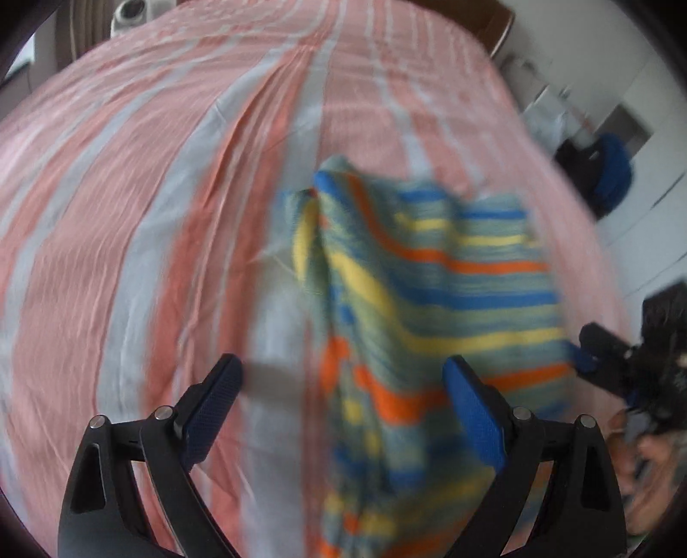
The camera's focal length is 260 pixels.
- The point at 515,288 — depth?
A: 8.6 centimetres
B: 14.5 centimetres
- B
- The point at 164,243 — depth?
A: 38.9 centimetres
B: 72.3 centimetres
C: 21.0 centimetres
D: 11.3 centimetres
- D
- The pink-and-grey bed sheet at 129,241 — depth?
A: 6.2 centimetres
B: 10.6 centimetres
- B
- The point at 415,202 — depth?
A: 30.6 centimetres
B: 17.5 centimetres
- B
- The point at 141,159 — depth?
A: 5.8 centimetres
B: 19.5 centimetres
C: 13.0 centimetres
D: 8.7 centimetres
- C
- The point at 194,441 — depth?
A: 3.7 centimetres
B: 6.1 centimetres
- B
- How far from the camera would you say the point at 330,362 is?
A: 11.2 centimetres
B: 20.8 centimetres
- A
